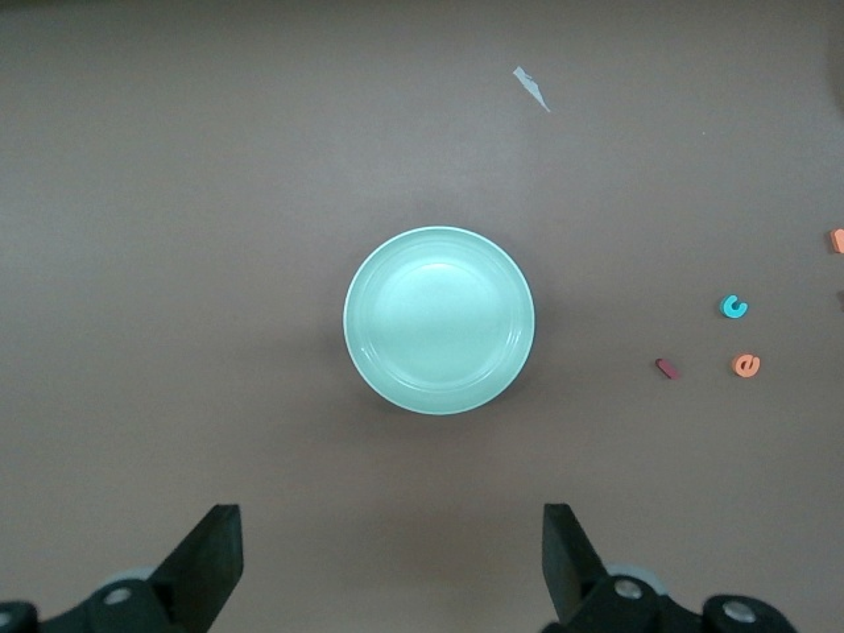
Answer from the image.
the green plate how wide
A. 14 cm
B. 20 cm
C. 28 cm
B
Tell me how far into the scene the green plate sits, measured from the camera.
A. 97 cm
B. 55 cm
B
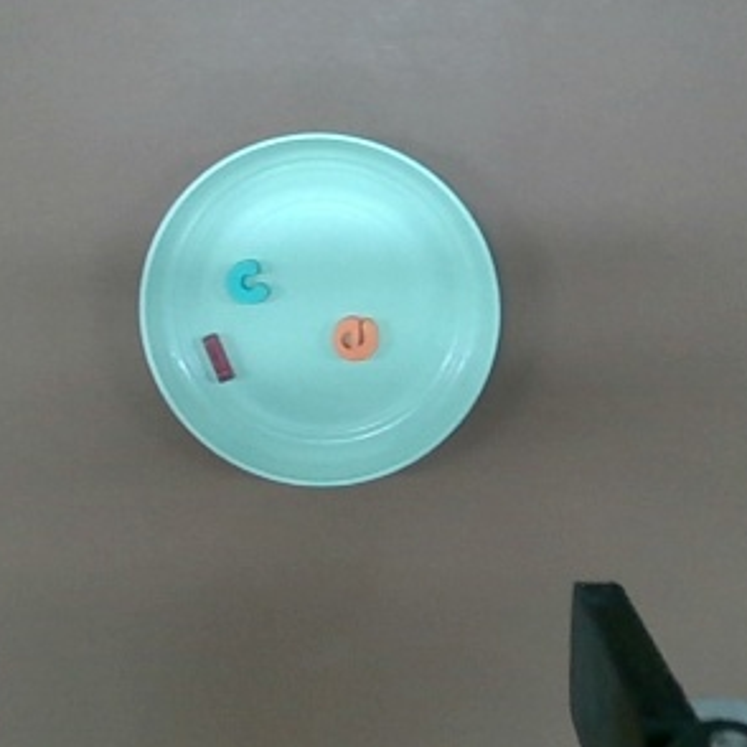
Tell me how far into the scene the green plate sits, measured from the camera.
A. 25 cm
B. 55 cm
B
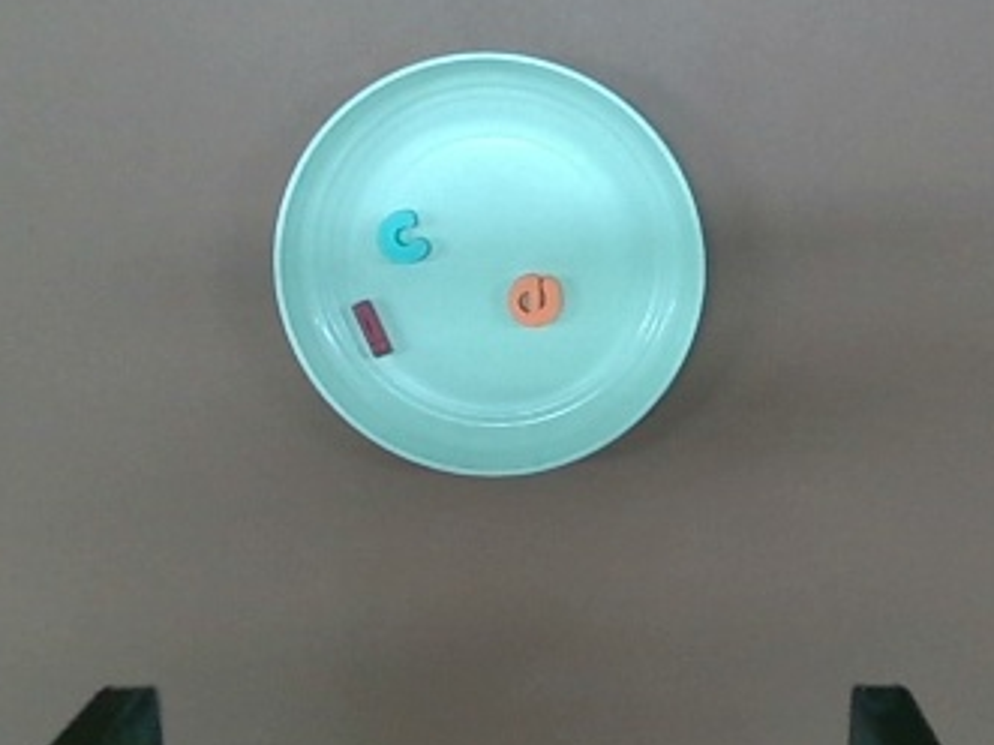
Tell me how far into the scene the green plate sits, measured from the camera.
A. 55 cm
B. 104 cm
A
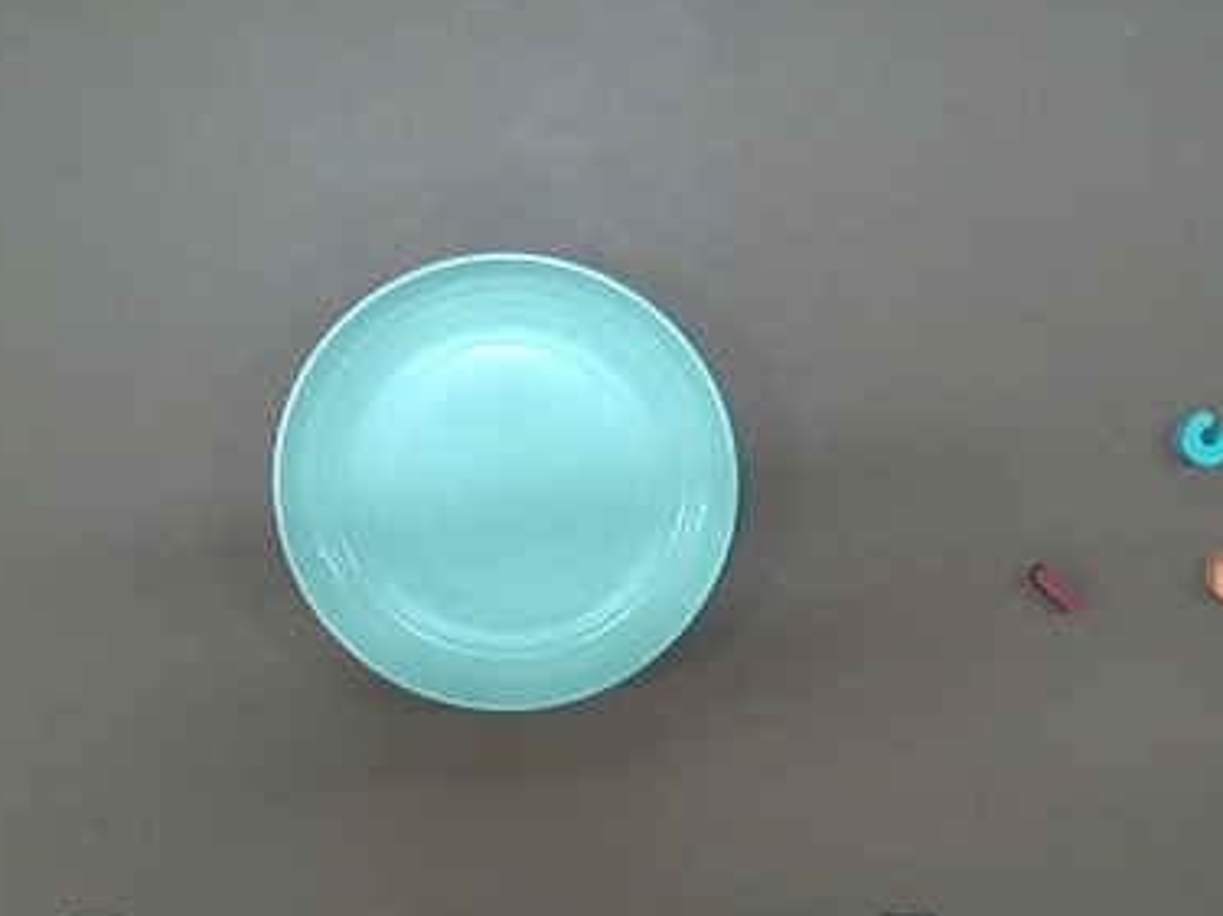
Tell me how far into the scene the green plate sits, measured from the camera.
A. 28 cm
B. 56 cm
B
